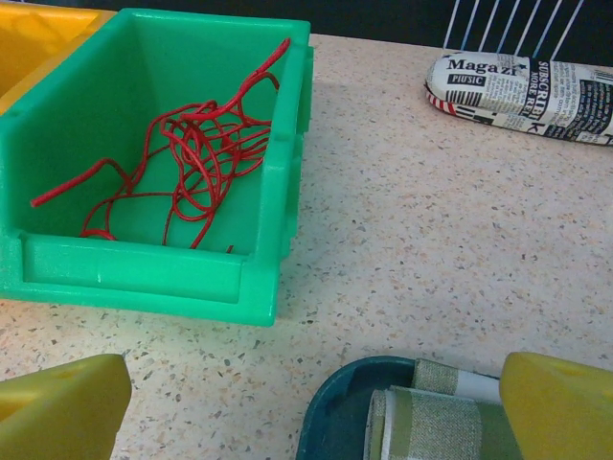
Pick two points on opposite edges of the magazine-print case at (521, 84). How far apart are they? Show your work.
Actual span ≈ 5.8 cm
Opposite edges: (516, 129), (525, 58)
Span in the image = √((525 − 516)² + (129 − 58)²) = 72 px
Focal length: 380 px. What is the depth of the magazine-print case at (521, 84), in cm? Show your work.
Depth = focal length × actual span ÷ span in the image = 380 × 5.8 ÷ 72 = 30.6 cm
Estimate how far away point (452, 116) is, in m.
0.311
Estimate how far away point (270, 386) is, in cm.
16.4
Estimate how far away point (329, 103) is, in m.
0.317
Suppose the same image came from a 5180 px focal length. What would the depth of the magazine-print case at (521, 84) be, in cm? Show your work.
Depth = focal length × actual span ÷ span in the image = 5180 × 5.8 ÷ 72 = 417.3 cm
